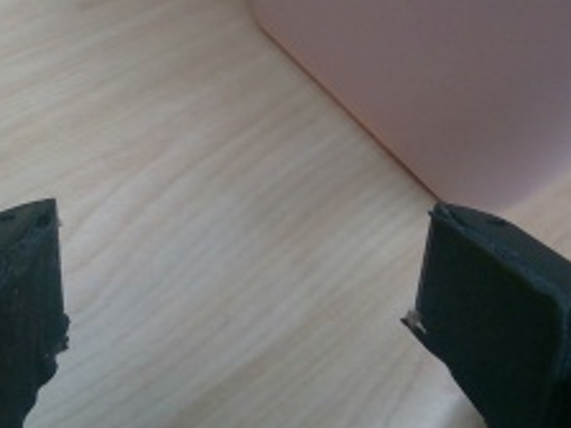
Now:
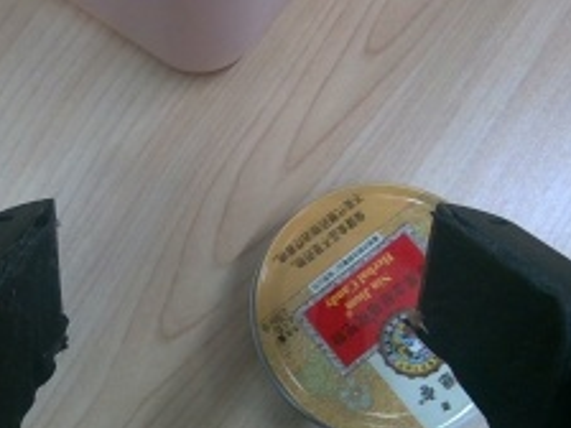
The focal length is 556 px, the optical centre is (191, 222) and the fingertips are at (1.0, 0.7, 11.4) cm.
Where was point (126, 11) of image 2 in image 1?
[413, 136]
